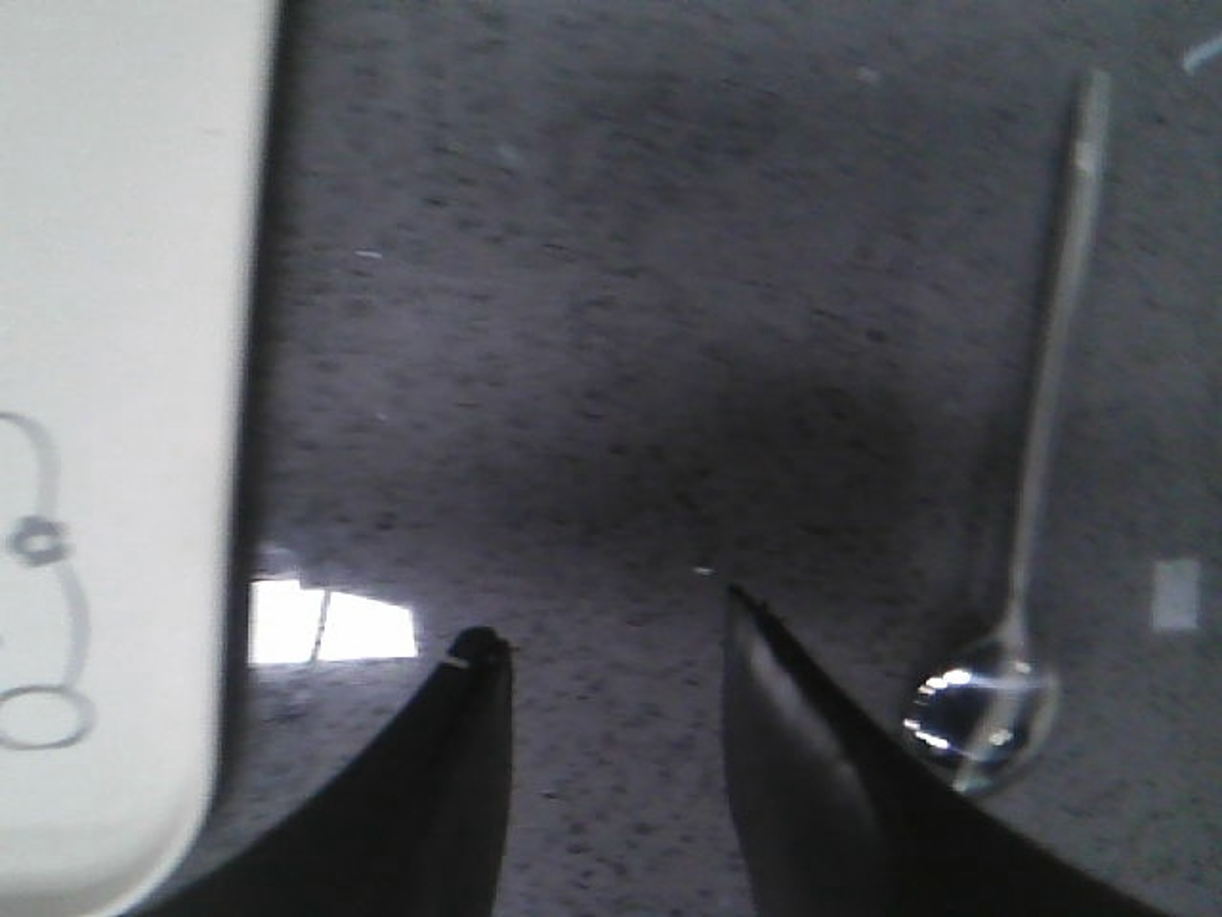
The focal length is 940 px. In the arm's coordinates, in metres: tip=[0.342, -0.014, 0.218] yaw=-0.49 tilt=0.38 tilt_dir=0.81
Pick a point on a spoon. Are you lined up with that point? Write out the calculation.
Spoon: at (982, 715)
Spot straight below the gripper: (578, 578)
Gap right in the image ~ 0.099 m
Gap up in the image ~ -0.038 m
Image right, in the arm's axes = (cos(yaw), sin(yaw)) = (cos(-0.49), sin(-0.49)) = (0.882, -0.471)
Image up, in the arm's axes = (-sin(yaw), cos(yaw)) = (0.471, 0.882)
Move = gap right * image right + gap up * image up = 0.099 * (0.882, -0.471) + (-0.038) * (0.471, 0.882) = (0.069, -0.080) m
Target = tip + move = (0.342, -0.014) + (0.069, -0.080) = (0.411, -0.094) m
Distance to move = sqrt(0.069**2 + (-0.080)**2) = 0.106 m
Lined up (within 0.02 m)? 0.106 >= 0.02, so no
